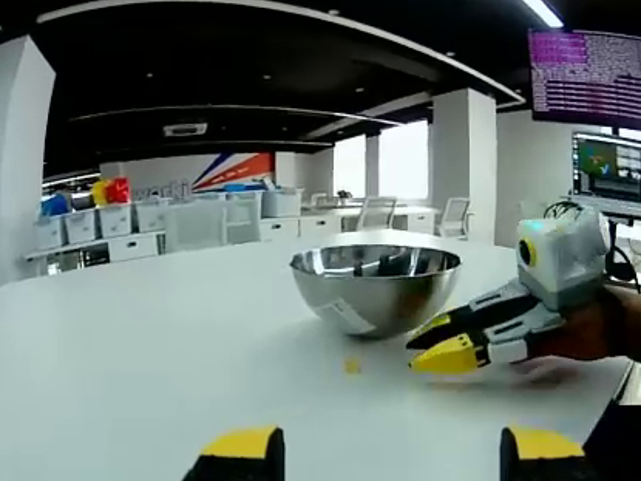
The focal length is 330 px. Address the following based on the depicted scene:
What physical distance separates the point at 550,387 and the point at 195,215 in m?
1.537

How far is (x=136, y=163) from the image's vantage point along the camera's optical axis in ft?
22.638

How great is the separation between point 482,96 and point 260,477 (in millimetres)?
5140

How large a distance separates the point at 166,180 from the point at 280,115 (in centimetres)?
333.5

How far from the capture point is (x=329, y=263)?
1.405ft

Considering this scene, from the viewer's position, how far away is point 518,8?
83.81 inches

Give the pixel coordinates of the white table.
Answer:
(121, 378)

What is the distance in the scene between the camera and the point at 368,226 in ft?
9.828

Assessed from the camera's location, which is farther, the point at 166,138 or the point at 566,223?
the point at 166,138

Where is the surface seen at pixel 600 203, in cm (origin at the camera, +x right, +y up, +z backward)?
(83.8, 14.4, -72.5)

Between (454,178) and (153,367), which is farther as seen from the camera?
(454,178)

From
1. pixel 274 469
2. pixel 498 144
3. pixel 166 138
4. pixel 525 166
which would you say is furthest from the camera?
pixel 166 138

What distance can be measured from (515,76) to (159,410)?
197.14 inches

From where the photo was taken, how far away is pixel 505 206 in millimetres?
4572

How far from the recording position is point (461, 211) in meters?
3.535

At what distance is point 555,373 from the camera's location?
0.770ft

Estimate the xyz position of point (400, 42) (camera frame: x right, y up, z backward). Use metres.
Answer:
(0.743, 2.203, -3.049)

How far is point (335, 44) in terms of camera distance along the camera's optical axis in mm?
3299

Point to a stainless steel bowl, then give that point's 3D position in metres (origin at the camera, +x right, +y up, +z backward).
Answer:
[373,285], at (0.048, -0.041, -0.292)
